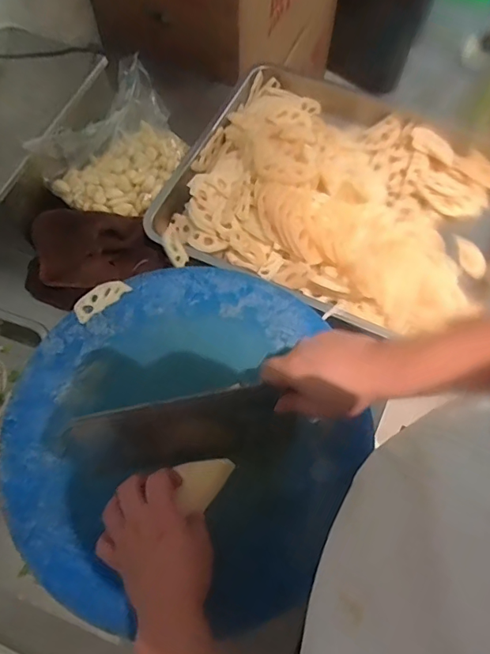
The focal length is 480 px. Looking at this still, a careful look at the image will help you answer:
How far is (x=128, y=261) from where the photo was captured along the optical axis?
71.1cm

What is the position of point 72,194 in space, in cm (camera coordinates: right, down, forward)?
(-24.5, -18.6, 68.5)

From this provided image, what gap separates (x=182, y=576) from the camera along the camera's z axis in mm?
385

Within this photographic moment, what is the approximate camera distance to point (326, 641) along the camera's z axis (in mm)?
244

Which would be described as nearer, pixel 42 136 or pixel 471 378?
pixel 471 378

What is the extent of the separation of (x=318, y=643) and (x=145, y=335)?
0.411 meters

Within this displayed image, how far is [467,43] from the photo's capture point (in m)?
1.764

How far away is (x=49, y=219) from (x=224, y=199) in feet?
0.804

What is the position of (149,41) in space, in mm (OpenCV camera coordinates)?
(-176, -526, 907)

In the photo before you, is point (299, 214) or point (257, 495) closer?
point (257, 495)

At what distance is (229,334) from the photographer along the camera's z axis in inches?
23.34

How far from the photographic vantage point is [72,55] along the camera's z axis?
681mm

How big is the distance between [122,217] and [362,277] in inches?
13.93

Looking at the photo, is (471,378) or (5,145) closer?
(471,378)

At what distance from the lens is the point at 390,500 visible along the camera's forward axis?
0.286 metres

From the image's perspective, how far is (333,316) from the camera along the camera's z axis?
2.076 feet

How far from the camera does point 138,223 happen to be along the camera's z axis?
71.1cm

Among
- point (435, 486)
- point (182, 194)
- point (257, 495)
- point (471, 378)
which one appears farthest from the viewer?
point (182, 194)

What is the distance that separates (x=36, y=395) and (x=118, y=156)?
38.6 cm

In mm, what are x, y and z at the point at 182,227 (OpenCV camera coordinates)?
(-95, -149, 726)

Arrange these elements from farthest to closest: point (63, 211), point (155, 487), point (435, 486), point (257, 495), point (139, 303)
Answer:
point (63, 211)
point (139, 303)
point (257, 495)
point (155, 487)
point (435, 486)

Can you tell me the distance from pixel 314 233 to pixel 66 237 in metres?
0.340

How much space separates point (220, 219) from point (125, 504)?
0.407 meters
